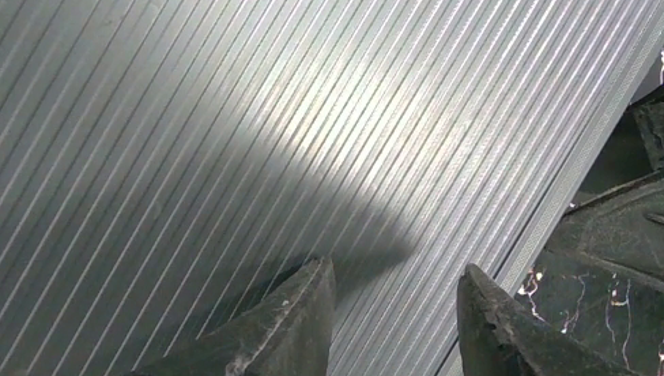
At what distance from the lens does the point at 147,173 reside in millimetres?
126

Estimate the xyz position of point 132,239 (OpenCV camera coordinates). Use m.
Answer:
(-0.041, 0.011, 0.128)

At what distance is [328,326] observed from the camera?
0.15 meters

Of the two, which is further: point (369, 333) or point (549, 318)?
point (549, 318)

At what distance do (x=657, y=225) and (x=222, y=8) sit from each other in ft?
0.52

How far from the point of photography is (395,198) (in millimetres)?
151

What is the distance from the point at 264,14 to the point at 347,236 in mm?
57

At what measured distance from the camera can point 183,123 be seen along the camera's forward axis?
0.411 feet

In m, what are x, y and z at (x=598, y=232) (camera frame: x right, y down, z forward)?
(0.093, 0.015, 0.196)

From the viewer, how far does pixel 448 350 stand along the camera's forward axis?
6.89 inches

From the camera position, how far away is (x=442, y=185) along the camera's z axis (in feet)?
0.51

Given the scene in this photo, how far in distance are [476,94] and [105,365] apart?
0.362 ft

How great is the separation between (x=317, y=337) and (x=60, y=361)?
2.14 inches

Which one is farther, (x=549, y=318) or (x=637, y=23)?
(x=549, y=318)

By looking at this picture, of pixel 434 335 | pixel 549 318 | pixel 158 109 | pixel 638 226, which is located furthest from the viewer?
pixel 549 318

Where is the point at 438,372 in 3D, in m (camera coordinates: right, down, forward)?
(0.033, 0.056, 0.176)

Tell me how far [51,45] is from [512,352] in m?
0.10

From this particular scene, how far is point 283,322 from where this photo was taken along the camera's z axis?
9.9 centimetres

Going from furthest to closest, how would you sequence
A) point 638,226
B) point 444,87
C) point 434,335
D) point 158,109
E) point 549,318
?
point 549,318 > point 638,226 > point 434,335 > point 444,87 > point 158,109

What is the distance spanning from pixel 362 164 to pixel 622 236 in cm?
10.8

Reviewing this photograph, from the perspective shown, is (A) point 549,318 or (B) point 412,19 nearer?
(B) point 412,19

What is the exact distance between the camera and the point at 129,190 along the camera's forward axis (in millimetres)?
125

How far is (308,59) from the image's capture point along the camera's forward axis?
0.13 m
